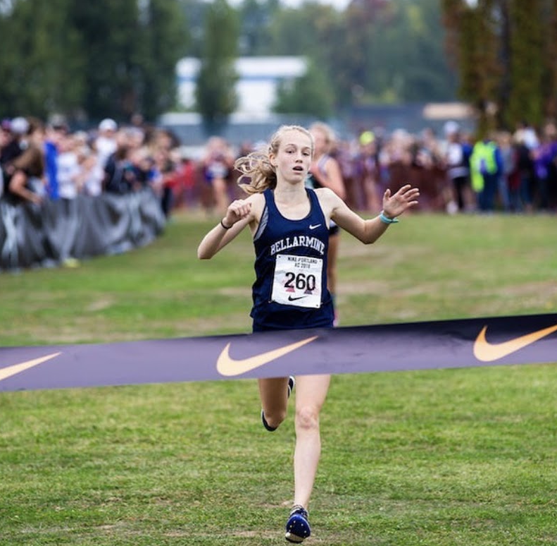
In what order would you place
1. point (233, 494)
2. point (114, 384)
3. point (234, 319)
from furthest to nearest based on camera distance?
1. point (234, 319)
2. point (233, 494)
3. point (114, 384)

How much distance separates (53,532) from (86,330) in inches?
300

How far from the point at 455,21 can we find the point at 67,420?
33001 mm

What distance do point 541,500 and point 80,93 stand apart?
2439 inches

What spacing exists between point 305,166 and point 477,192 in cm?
3031

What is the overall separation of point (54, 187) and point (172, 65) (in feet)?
173

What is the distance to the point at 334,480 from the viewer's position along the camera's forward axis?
772 cm

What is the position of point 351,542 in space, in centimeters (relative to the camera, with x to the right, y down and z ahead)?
(31, 117, 643)

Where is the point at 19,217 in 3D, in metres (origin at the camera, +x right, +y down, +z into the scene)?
(-3.65, -0.78, 20.89)

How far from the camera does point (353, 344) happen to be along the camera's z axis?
5.88 metres

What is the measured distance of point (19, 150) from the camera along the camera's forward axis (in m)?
21.4

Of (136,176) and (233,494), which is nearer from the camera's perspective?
(233,494)

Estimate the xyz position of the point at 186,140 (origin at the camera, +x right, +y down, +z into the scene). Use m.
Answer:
(-4.65, -6.74, 75.20)

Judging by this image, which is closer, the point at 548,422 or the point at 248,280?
the point at 548,422

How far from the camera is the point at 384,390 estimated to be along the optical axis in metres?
10.7

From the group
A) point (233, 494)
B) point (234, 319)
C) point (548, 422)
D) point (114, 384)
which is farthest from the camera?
point (234, 319)

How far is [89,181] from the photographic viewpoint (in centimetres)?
2473

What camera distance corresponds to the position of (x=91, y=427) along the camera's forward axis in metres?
9.43

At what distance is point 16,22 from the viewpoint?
2355 inches

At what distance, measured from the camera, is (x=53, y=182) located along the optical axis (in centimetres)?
2274

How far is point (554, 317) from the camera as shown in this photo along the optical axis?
584 centimetres

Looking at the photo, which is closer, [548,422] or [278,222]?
[278,222]

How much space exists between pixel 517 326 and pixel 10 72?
182 ft
